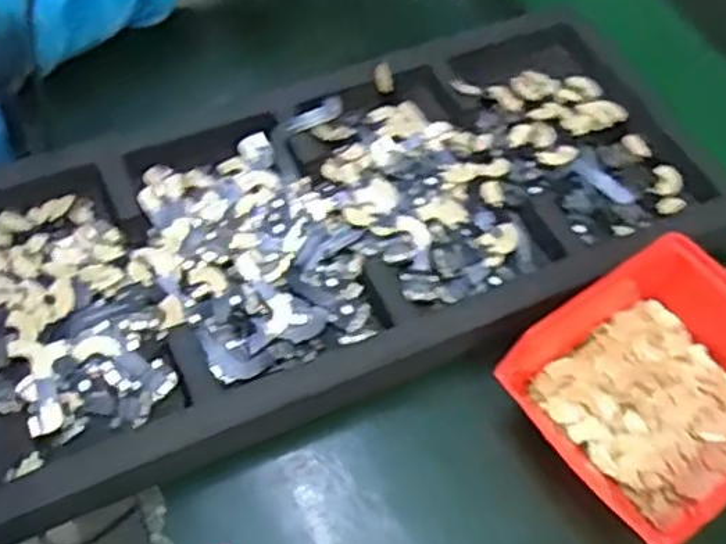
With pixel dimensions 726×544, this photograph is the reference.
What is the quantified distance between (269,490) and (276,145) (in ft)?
0.734

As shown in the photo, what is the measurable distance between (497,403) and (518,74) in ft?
0.852

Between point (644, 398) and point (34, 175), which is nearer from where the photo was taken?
point (644, 398)

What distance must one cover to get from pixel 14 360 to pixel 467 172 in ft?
0.960

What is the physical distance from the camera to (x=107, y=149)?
0.507 m

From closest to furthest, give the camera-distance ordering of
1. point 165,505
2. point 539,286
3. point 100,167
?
point 165,505, point 539,286, point 100,167

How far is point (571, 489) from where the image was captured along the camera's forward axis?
420 mm

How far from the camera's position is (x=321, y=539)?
40.3 cm

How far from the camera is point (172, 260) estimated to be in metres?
0.478

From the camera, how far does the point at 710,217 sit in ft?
1.618

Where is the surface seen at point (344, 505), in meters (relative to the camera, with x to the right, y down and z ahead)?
(-0.009, 0.123, 0.415)

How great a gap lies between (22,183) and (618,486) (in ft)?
1.266

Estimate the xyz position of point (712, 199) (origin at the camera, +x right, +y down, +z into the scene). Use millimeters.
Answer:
(222, -46, 503)

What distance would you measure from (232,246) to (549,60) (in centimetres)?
27.8

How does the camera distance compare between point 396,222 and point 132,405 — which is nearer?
point 132,405

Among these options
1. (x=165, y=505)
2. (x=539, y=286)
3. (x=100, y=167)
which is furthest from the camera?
(x=100, y=167)

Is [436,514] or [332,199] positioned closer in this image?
[436,514]

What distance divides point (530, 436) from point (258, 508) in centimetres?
15.2

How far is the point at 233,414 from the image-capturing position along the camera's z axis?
404mm

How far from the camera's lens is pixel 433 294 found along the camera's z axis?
47.6cm

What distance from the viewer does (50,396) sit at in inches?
16.67

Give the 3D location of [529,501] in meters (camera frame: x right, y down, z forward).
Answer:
(0.089, 0.123, 0.419)

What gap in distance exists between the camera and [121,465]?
1.275ft
